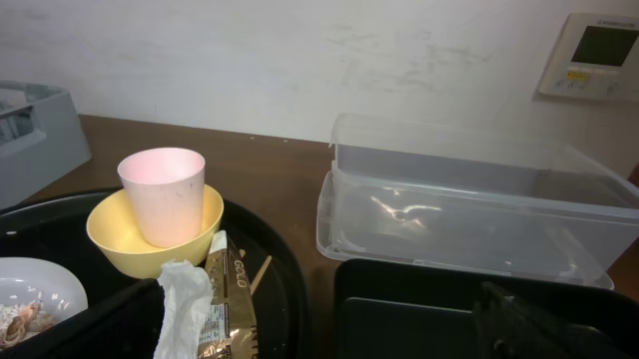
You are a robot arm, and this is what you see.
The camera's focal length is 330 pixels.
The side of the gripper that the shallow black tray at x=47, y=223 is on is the left.
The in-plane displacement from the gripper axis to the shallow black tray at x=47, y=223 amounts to 29.8 centimetres left and 12.1 centimetres down.
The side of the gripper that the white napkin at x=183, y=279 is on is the left.
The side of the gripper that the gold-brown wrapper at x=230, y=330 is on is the left.
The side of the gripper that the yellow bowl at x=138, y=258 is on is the left.
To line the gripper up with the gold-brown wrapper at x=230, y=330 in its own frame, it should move 6.0 centimetres left and 11.5 centimetres down.
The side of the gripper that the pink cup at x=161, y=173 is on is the left.
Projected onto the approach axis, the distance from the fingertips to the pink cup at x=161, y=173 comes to 23.3 centimetres.
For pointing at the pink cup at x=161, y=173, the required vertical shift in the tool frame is down.
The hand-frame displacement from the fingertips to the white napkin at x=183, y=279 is 9.3 centimetres left, 8.5 centimetres down and 10.1 centimetres forward.
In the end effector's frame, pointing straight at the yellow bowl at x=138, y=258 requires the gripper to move down.
